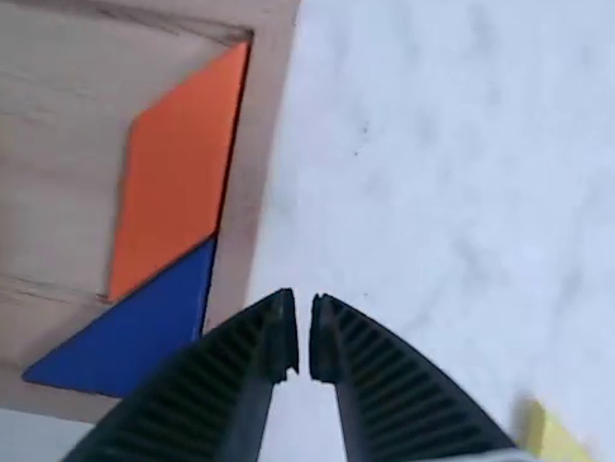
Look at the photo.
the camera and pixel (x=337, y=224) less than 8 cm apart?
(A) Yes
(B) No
B
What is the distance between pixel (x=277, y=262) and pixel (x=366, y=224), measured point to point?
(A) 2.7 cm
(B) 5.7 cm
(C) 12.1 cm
A
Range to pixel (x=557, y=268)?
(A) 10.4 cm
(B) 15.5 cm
B
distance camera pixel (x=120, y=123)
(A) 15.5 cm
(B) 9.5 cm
A
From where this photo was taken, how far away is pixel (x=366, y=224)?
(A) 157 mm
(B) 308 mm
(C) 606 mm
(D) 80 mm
A
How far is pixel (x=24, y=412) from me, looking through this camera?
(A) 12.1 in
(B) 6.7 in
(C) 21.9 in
B
